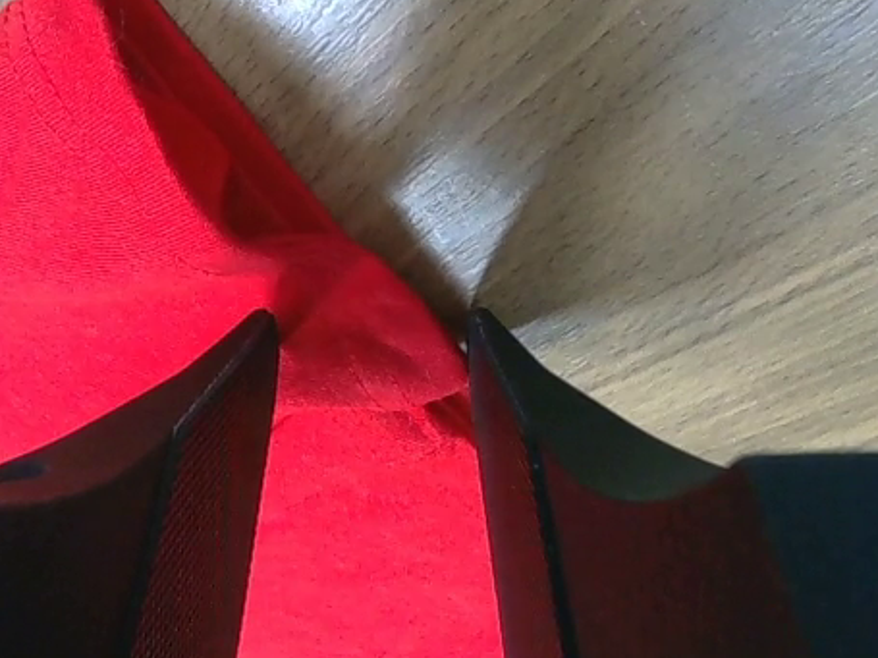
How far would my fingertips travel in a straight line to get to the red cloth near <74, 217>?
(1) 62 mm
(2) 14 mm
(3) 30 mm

1

